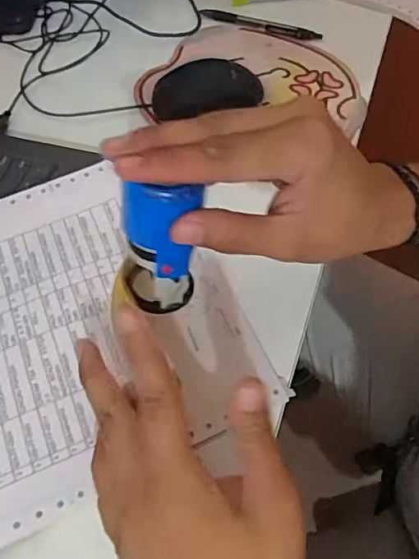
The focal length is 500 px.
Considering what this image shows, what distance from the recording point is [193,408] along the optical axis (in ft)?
1.163

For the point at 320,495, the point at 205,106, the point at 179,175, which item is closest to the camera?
the point at 179,175

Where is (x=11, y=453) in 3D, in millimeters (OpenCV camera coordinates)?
(-124, 106, 336)

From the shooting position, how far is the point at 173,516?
26.1 centimetres

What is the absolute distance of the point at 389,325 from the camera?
0.583 m

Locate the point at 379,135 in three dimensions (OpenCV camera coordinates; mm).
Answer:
(239, -205, 664)

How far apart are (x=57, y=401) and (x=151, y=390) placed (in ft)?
0.373

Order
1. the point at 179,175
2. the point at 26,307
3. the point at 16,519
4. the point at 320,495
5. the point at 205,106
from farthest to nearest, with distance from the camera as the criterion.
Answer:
the point at 320,495 > the point at 205,106 > the point at 26,307 > the point at 16,519 > the point at 179,175

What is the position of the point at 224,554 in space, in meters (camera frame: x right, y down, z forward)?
(0.008, 0.130, 0.257)

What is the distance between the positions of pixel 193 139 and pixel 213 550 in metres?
0.202

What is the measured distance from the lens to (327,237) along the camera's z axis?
0.909ft

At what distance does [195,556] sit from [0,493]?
5.46 inches

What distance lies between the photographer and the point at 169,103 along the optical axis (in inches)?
18.51

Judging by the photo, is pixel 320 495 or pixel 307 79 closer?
pixel 307 79

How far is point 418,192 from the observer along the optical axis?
306 mm

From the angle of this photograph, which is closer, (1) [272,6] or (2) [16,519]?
(2) [16,519]

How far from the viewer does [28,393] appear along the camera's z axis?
351 millimetres

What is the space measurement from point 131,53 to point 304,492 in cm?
82.4

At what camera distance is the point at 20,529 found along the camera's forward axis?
323 mm

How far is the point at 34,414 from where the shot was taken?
0.346 m

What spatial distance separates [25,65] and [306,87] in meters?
0.306

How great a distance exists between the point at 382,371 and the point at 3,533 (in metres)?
0.426
